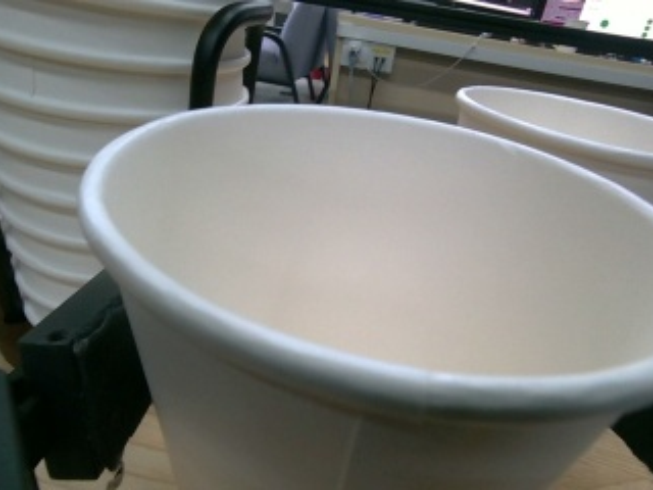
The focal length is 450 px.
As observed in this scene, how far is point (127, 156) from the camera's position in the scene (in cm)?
6.1

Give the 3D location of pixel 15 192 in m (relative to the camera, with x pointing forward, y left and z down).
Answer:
(0.132, 0.094, -0.016)

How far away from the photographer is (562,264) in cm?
7.6

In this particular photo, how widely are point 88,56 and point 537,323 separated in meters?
0.118

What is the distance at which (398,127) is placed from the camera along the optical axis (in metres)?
0.097

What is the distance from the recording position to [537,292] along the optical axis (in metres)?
0.080

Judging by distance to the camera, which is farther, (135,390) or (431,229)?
(431,229)

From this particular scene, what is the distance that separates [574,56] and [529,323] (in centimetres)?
154.8

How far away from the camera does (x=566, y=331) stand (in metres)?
0.072

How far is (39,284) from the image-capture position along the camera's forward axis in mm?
149

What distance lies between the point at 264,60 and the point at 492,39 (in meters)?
2.041

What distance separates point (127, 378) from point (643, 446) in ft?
0.276

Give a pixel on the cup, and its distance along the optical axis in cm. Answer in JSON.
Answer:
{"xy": [403, 266], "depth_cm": 9.9}

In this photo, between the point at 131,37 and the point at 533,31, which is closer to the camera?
the point at 131,37

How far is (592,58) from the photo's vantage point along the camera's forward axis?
1318mm

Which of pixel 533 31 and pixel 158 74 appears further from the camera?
pixel 533 31

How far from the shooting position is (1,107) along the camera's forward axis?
0.120m

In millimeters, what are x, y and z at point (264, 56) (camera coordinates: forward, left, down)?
(3035, 428, -1299)
